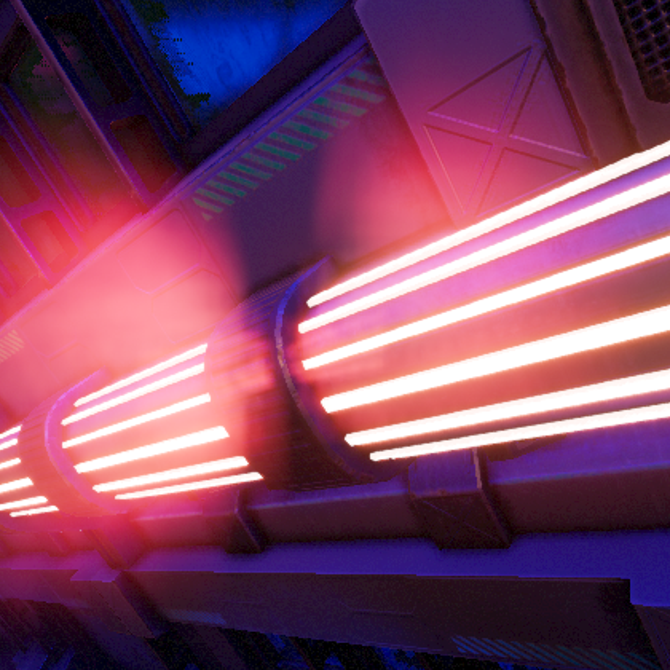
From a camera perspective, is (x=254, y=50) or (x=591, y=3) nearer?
(x=591, y=3)

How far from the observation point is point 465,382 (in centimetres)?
153

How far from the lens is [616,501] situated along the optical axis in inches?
97.0

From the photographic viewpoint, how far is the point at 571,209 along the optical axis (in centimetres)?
135

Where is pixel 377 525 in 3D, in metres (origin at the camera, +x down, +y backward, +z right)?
(1.21, -3.20, 0.25)

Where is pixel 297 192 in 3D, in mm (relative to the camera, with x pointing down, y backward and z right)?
(-566, -2074, -163)

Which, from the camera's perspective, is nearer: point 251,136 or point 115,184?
point 251,136

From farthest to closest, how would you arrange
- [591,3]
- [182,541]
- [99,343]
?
[182,541]
[99,343]
[591,3]

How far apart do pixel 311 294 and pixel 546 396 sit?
2.90ft

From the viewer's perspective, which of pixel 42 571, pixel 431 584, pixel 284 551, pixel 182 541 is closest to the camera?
pixel 431 584

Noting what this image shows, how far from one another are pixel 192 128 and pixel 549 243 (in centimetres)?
231

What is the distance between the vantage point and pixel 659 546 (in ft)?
7.73

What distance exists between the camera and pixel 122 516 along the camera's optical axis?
457 centimetres

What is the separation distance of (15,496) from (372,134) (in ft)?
11.4

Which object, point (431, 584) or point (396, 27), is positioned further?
point (431, 584)

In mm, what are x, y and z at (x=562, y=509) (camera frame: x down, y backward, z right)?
(866, -2600, 1096)

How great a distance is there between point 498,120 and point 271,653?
5.73 meters

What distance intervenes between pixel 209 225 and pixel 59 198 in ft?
5.82

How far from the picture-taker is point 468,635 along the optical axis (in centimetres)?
288

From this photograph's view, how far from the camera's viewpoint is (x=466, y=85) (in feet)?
5.14

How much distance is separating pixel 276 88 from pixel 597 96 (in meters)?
1.58

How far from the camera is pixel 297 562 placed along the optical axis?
342 centimetres

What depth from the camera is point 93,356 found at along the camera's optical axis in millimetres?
3159
